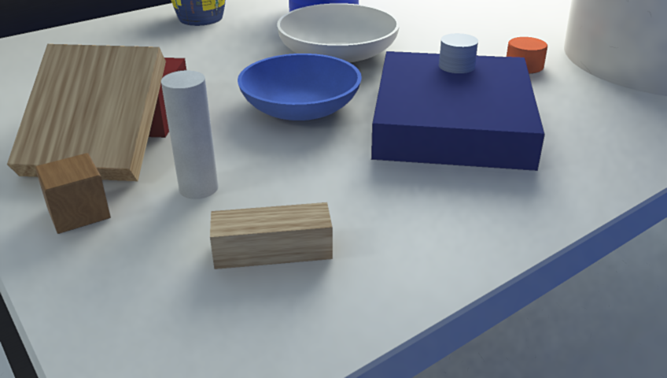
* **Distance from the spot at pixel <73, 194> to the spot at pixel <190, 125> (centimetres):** 8 cm
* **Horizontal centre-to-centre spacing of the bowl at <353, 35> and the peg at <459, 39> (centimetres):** 14 cm
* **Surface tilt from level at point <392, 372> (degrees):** 90 degrees
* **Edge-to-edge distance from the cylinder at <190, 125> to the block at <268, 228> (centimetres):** 5 cm
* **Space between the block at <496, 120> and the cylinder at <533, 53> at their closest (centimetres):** 3 cm
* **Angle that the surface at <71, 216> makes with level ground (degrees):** 90 degrees
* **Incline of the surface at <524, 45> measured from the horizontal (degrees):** 1 degree
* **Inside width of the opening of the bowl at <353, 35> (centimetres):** 11 cm
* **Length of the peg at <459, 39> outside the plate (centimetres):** 2 cm
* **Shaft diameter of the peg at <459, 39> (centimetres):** 3 cm
